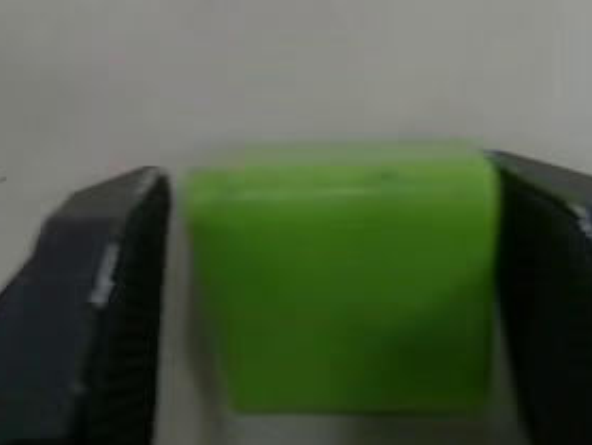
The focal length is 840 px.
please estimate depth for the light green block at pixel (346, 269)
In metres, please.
about 0.084 m
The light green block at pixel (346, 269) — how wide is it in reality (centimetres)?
about 3.0 cm
